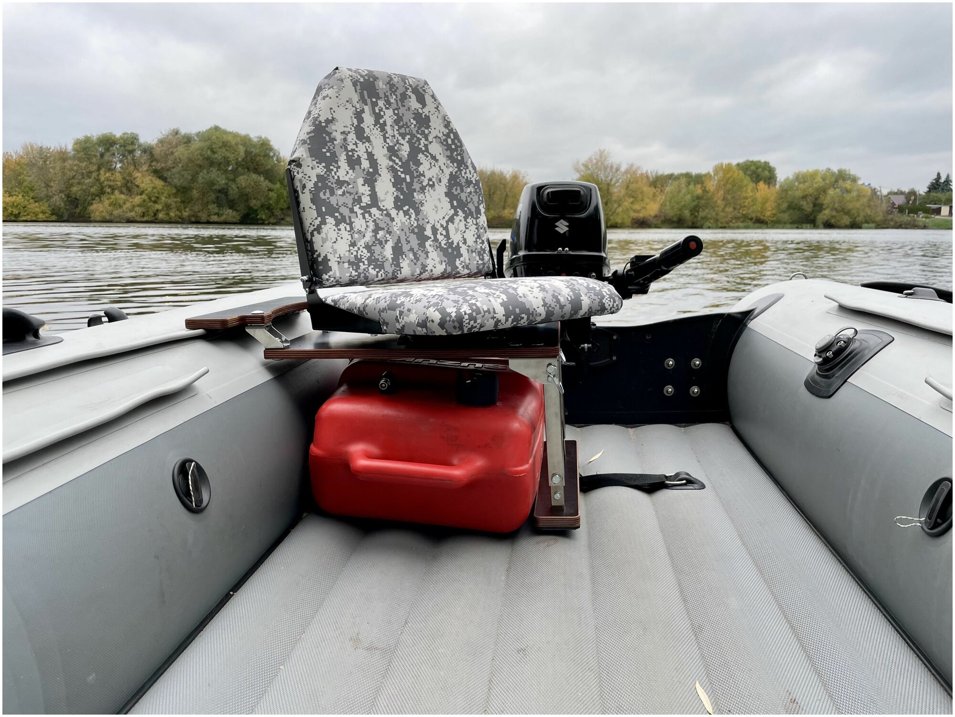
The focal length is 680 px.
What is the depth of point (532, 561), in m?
0.985
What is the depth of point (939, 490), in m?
0.776
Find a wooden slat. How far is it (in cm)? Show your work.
Pixel: (422, 346)
Edge pixels: (264, 349), (557, 343)
Span in the image = √((557 - 264)² + (349 - 343)²) = 293 px
Physical span ≈ 42.2 cm
Depth = focal length × physical span / span in the image = 680 × 42.2 / 293 = 97.9 cm
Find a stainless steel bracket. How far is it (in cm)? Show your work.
Pixel: (552, 416)
Edge pixels: (540, 359), (561, 504)
Span in the image = √((561 - 540)² + (504 - 359)²) = 147 px
Physical span ≈ 20.7 cm
Depth = focal length × physical span / span in the image = 680 × 20.7 / 147 = 95.8 cm
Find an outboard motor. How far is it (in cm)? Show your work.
Pixel: (579, 239)
Edge pixels: (514, 220), (679, 264)
Span in the image = √((679 - 514)² + (264 - 220)²) = 171 px
Physical span ≈ 38.8 cm
Depth = focal length × physical span / span in the image = 680 × 38.8 / 171 = 154.3 cm
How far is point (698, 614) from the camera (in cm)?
88.5
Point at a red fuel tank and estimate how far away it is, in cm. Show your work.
Pixel: (428, 448)
Edge pixels: (313, 439), (540, 456)
Span in the image = √((540 - 313)² + (456 - 439)²) = 228 px
Physical span ≈ 33.4 cm
Depth = focal length × physical span / span in the image = 680 × 33.4 / 228 = 99.6 cm
